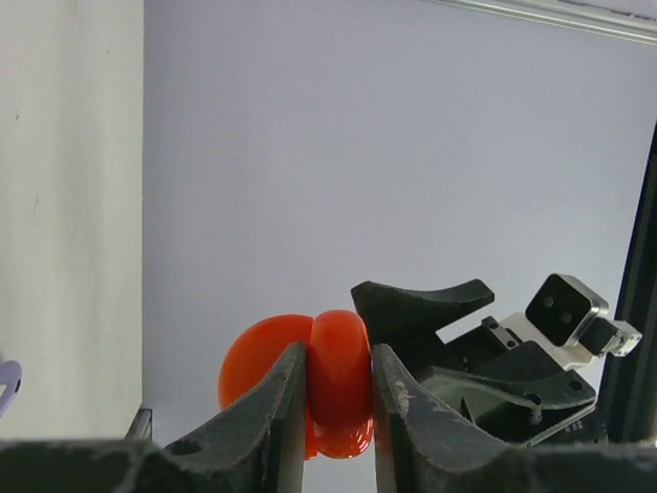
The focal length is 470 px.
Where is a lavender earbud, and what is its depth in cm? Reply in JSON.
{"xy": [7, 374], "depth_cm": 27.2}
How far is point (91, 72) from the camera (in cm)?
42.2
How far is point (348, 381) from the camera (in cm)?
13.7
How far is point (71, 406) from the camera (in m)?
0.41
